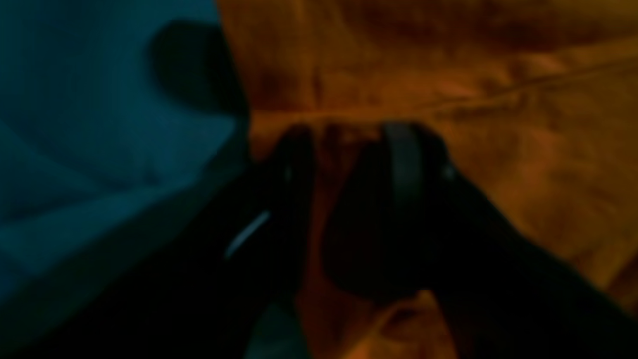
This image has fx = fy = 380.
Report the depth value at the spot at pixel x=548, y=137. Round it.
approx. 13 cm
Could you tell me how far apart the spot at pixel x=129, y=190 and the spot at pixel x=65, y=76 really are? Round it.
approx. 4 cm
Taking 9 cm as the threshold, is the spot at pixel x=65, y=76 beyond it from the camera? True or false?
true
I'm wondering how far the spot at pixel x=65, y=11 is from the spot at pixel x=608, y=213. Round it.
approx. 19 cm
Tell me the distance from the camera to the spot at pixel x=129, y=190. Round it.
approx. 13 cm
